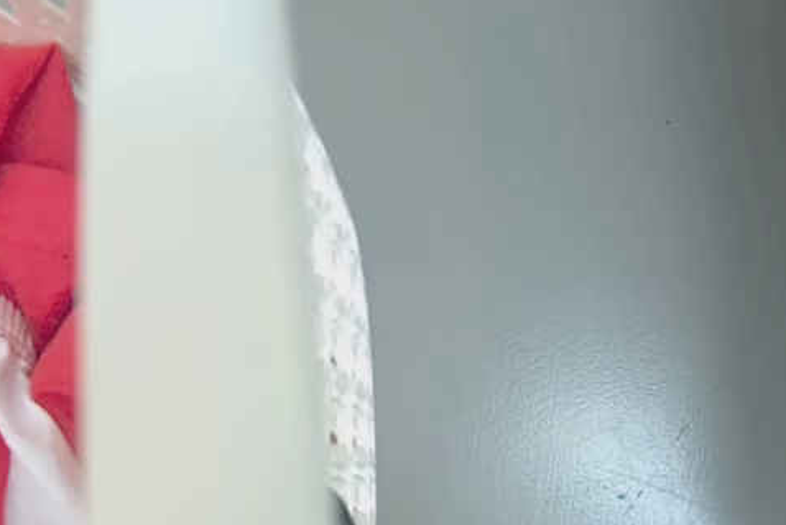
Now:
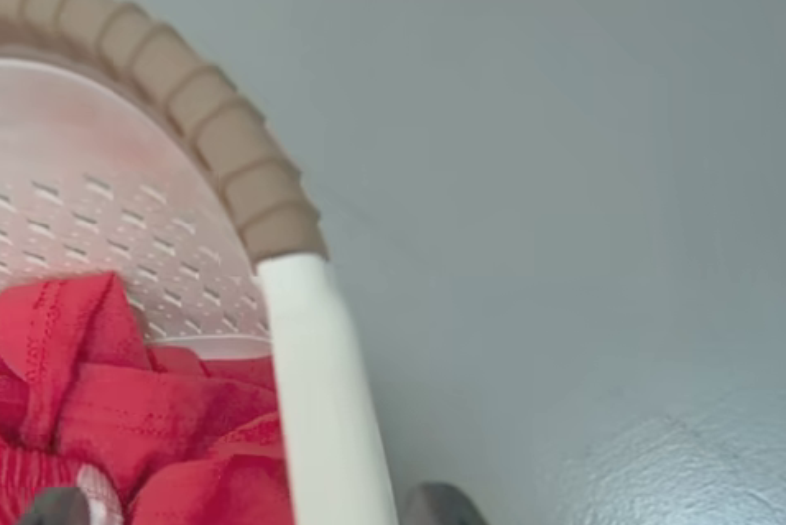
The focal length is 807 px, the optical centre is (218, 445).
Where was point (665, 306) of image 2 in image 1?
[706, 221]
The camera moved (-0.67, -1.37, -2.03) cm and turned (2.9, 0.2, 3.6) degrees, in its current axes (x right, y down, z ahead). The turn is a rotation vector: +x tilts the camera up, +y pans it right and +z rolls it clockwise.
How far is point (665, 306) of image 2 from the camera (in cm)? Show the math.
In image 1: (706, 221)
Lens distortion: small
Without the rotation = (706, 221) rotated by (-2.9, -0.2, -3.6) degrees = (682, 235)
Disparity in y = 235 - 306 = -71 px
Pixels from centre = 235 - 445 = -210 px
Depth = (focal length * move down - pixels from centre * move ahead) / disparity = (807 * (-1.37) - (-210) * (-2.03)) / (-71) = (-1105.59 - 426.3) / (-71) = -1531.89 / (-71) = 21.6 cm
